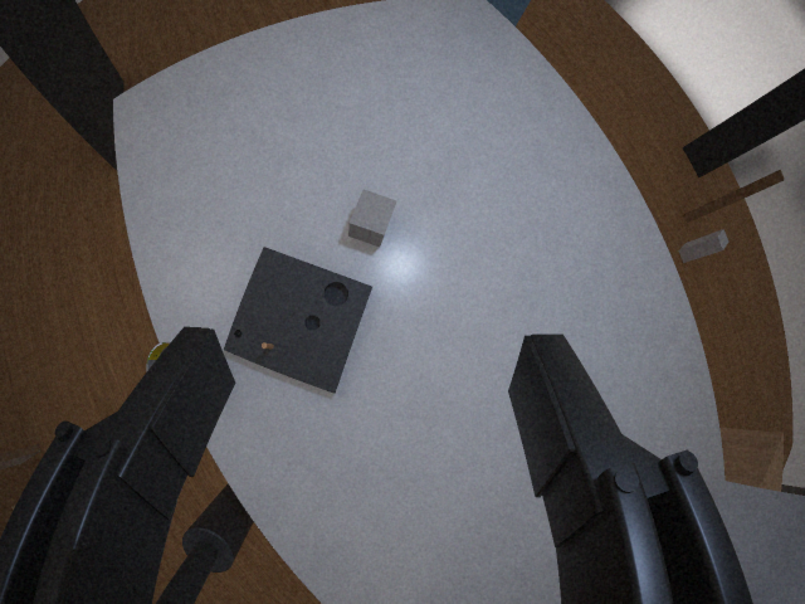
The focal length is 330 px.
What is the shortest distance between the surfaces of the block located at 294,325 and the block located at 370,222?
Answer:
Around 0.06 m.
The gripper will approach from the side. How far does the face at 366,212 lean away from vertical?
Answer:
Around 90°.
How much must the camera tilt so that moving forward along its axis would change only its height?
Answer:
Around 13°.
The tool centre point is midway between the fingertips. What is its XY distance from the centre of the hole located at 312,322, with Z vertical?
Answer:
Around 0.06 m.
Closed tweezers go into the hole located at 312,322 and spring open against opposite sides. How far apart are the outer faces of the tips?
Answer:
Around 0.02 m.
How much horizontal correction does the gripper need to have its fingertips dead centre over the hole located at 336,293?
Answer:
Around 0.09 m.
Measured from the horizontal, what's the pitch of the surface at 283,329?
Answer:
Around 0°.
